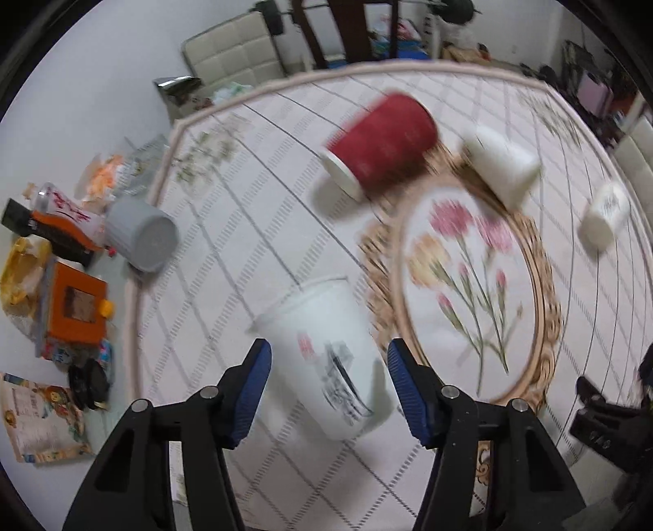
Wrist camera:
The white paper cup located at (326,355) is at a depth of 143 millimeters.
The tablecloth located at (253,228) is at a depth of 273 millimeters.
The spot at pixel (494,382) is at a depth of 179 millimeters.
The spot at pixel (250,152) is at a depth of 318 millimeters.
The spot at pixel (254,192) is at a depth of 290 millimeters.
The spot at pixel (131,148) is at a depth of 381 millimeters.
